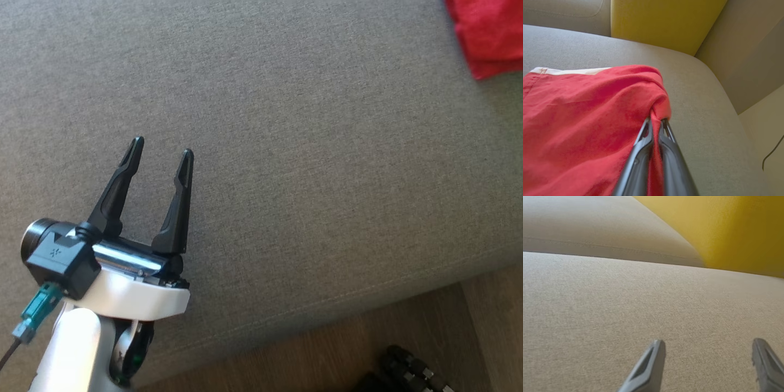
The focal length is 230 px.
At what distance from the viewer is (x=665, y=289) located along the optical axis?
284 millimetres

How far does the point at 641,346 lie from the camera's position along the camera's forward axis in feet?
0.623

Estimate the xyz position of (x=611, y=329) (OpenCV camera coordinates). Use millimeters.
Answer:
(-34, 30, 200)

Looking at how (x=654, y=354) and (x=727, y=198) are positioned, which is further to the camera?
(x=727, y=198)

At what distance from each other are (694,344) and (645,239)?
0.436 meters

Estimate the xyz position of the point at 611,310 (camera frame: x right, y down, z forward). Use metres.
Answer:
(-0.038, 0.015, 0.225)

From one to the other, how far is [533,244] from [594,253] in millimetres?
108

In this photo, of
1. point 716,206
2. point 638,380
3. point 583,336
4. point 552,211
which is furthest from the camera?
point 716,206

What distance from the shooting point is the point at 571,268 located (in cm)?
28.5

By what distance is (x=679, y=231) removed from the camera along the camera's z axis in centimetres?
80.1

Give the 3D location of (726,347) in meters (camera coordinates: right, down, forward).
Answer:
(0.071, 0.052, 0.211)

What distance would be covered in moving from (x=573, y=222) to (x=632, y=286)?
0.326 metres

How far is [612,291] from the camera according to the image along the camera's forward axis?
257mm

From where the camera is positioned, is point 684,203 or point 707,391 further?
point 684,203

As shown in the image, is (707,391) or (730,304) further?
(730,304)

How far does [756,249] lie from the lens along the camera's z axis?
626mm

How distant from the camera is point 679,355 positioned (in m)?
0.188

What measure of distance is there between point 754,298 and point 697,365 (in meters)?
0.211

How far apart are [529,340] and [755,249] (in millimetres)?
610

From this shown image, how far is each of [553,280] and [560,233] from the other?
0.956 feet

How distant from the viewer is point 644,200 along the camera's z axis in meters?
1.075

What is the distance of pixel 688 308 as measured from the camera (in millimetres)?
258

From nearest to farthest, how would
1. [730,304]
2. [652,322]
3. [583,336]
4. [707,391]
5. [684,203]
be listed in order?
1. [707,391]
2. [583,336]
3. [652,322]
4. [730,304]
5. [684,203]
